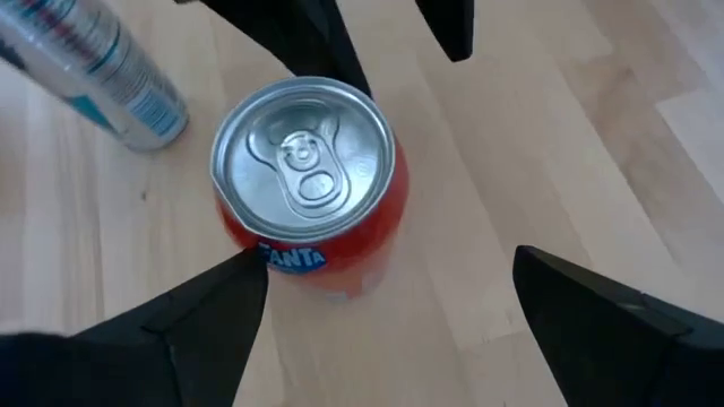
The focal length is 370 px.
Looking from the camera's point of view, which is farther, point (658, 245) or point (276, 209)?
point (658, 245)

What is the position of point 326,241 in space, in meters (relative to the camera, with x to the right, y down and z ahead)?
(-0.010, 0.011, 0.105)

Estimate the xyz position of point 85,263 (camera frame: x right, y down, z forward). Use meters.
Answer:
(-0.168, 0.037, 0.223)

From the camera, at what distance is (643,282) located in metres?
0.211

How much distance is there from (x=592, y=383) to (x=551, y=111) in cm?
21.7

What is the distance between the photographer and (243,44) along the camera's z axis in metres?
0.279

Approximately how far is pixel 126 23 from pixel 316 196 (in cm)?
28.9

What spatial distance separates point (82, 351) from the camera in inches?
1.69

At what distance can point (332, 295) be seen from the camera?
0.213 m

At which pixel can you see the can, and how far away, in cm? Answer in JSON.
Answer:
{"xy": [308, 182], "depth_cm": 10.9}

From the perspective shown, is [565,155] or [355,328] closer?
[355,328]

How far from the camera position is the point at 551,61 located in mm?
267

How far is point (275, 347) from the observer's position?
0.670ft

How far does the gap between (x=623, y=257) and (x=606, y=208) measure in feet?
0.101

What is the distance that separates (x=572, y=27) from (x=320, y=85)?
10.11 inches

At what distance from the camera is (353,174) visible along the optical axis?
0.361ft

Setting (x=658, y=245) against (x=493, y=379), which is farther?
(x=658, y=245)

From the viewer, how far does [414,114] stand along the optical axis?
0.254m
